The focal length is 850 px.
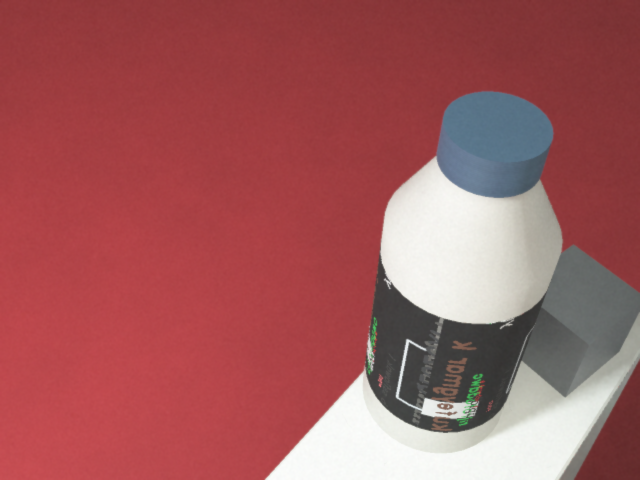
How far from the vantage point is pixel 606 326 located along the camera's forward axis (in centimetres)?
30.9

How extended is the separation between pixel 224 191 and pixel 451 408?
17.32 inches

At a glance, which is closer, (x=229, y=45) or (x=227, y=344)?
(x=227, y=344)

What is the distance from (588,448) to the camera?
0.398 m

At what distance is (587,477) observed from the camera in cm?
53.5

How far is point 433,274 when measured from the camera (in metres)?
0.244

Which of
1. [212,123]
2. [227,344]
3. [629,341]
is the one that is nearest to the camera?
[629,341]

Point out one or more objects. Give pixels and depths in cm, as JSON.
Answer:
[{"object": "cube", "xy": [580, 321], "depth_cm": 31.0}]

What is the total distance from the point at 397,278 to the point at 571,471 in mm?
210

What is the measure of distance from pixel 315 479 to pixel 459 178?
13.0cm

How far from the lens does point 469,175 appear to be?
228mm

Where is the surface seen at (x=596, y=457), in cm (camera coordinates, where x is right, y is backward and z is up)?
(17.8, -54.5, -14.0)

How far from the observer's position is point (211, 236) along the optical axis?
66.3cm

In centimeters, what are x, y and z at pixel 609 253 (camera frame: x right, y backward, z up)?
(22.7, -66.7, -1.1)

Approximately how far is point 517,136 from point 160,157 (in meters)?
0.531

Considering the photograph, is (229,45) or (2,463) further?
(229,45)

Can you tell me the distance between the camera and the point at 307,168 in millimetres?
721

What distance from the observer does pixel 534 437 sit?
316mm
